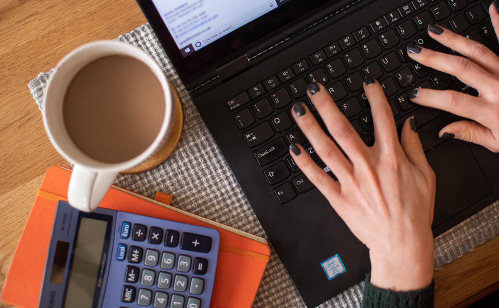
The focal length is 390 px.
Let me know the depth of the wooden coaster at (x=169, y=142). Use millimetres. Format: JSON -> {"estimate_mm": 342}
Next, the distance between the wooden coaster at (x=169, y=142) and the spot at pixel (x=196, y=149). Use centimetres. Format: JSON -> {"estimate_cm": 2.7}
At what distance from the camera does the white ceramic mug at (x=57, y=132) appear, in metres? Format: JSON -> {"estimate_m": 0.264}
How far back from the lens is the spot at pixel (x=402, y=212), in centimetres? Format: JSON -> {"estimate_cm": 32.7}
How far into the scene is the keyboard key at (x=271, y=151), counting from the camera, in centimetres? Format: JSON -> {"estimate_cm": 32.8}
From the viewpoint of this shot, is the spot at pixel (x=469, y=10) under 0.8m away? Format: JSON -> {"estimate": true}
